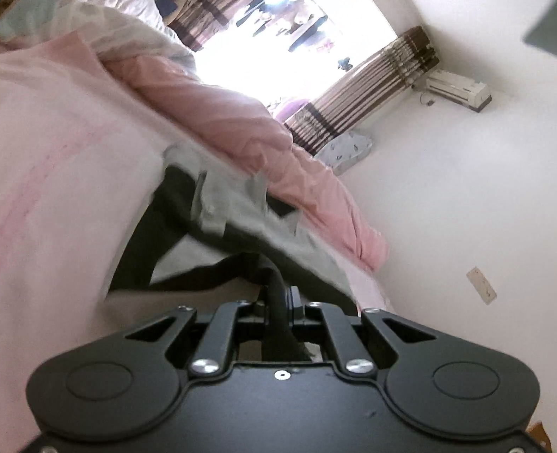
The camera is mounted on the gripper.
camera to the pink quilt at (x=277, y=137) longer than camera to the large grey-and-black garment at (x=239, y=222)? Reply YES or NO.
YES
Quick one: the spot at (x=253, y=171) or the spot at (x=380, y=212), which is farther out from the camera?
the spot at (x=380, y=212)
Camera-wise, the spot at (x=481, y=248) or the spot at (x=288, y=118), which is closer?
the spot at (x=481, y=248)
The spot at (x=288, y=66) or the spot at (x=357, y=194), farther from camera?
the spot at (x=288, y=66)
